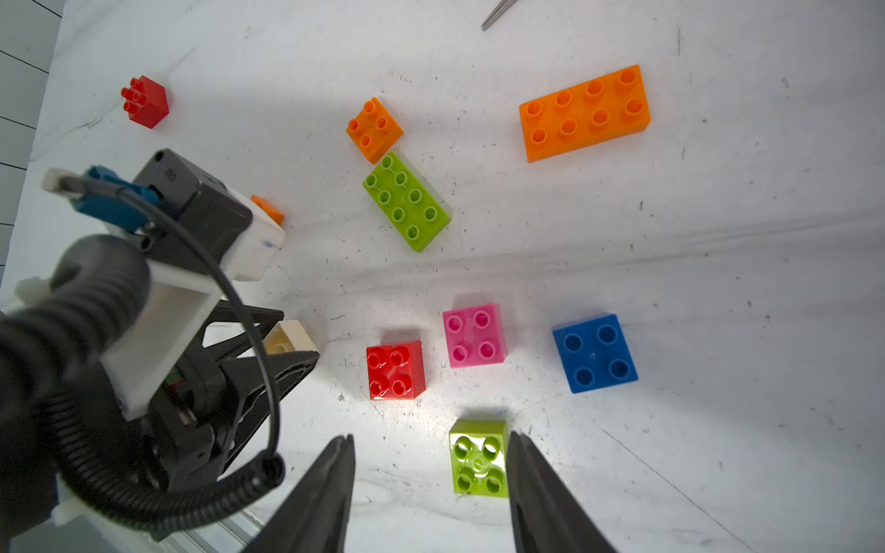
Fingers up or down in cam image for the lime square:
Down
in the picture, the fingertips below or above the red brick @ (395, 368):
Below
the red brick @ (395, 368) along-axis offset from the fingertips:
8.8 cm
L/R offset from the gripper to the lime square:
Right 2.6 cm
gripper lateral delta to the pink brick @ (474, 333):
Right 2.4 cm
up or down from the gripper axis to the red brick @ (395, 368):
Down
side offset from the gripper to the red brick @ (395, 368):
Left 2.4 cm
